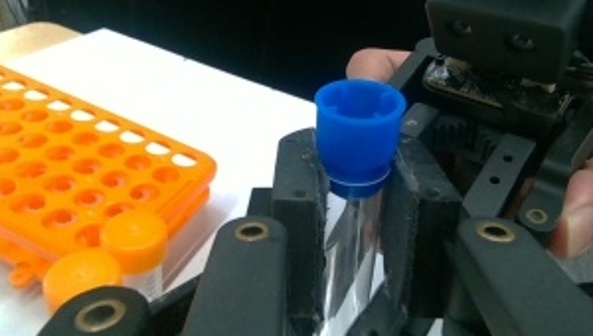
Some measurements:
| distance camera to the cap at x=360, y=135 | 8.3 centimetres |
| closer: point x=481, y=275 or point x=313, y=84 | Point x=481, y=275 |
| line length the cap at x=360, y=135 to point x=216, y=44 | 120.4 centimetres |
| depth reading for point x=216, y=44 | 121.3 centimetres |
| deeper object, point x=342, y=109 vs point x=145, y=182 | Point x=145, y=182 |
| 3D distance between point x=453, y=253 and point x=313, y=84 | 107.3 centimetres |
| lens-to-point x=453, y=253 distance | 7.6 centimetres |
